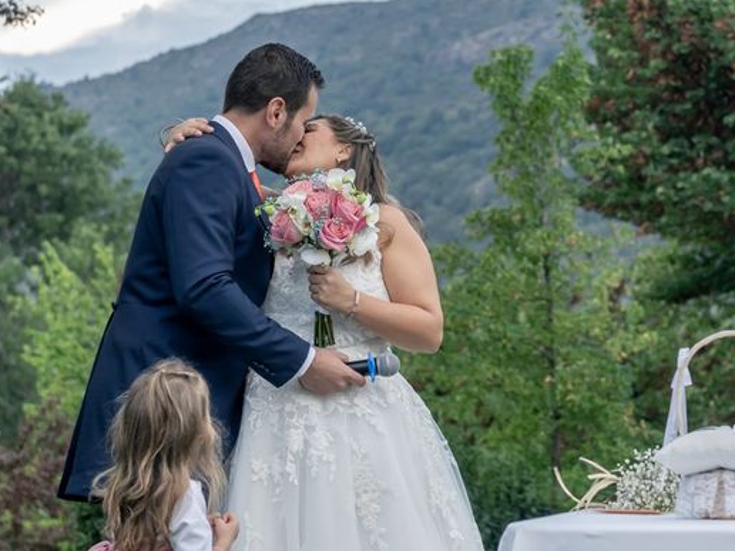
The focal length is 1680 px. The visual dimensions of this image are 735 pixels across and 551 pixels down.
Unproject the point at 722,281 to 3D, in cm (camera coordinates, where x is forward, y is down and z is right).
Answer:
(1988, 7, 422)

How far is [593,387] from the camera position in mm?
13227

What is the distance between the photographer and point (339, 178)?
5.14 meters

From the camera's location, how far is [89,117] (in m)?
45.7

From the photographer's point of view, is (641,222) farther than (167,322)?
Yes

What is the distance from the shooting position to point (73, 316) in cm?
2406

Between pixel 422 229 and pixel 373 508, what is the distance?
967mm

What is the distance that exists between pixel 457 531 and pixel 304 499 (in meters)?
0.53

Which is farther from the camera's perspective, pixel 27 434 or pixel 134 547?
pixel 27 434

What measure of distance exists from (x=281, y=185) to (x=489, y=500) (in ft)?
15.7

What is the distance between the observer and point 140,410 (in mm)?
4663

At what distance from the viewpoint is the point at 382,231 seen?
17.7 ft

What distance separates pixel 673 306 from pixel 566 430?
8885 mm

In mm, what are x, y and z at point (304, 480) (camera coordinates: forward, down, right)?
(5206, 638, -197)

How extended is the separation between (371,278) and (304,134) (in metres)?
0.52

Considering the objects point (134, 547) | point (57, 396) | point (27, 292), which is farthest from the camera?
point (27, 292)

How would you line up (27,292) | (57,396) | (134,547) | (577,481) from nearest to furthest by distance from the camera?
(134,547)
(577,481)
(57,396)
(27,292)

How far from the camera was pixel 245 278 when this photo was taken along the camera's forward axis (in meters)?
5.28

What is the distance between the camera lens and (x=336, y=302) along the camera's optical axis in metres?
5.19

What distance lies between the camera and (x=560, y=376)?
1297 centimetres

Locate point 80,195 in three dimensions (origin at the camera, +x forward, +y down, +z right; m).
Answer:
(44.72, -2.13, -7.66)

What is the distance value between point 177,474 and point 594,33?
616 inches

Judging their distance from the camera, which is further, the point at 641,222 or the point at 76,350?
the point at 76,350
